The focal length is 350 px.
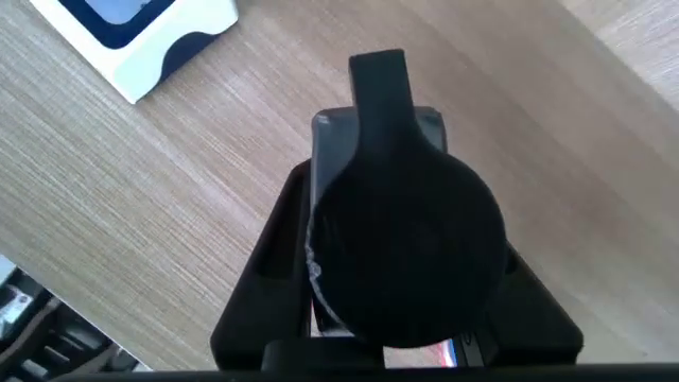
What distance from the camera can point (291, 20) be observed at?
0.281 meters

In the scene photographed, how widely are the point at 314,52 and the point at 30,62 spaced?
0.668 feet

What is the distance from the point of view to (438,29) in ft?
0.987

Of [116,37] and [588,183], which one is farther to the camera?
[588,183]

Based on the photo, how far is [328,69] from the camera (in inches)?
10.97

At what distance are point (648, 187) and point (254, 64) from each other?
36.4 centimetres

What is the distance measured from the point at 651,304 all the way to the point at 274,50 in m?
0.389

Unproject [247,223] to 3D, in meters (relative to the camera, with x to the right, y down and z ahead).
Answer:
(-0.066, 0.024, 0.250)

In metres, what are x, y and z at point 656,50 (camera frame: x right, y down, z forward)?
(0.259, -0.113, 0.284)

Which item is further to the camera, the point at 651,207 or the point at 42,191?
the point at 651,207

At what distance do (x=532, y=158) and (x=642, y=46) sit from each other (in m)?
0.126

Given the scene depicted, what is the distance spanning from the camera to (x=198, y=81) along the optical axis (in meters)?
0.263

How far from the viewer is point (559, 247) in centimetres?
29.5

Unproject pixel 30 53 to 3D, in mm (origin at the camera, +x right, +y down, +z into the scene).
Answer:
(-220, -97, 247)

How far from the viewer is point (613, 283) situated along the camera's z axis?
11.83 inches

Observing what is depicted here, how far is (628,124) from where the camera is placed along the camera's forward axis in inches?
12.51

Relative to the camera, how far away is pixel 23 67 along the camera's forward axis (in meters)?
0.245

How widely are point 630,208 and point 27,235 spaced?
1.570 ft

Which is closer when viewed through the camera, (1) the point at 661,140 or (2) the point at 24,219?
(2) the point at 24,219

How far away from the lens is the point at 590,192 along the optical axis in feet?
1.004

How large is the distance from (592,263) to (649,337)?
84mm
